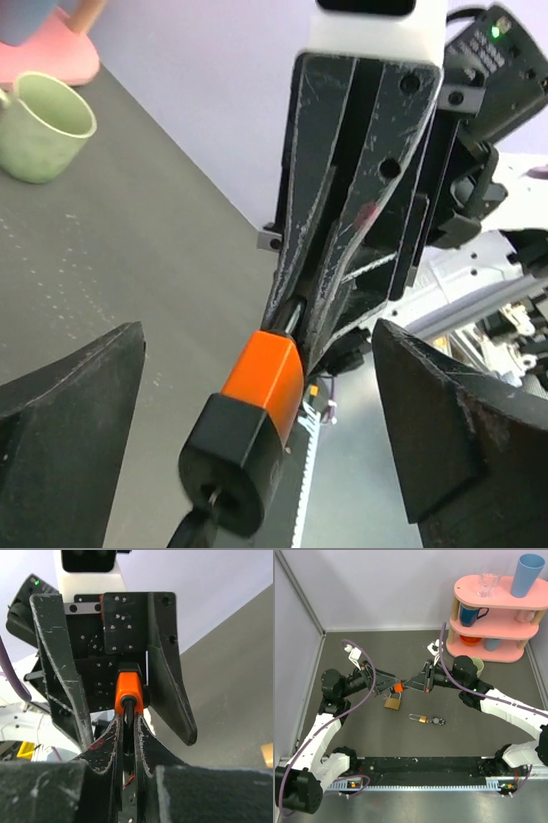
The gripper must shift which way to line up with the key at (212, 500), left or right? Left.
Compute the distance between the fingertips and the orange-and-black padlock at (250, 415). 4.6 centimetres.
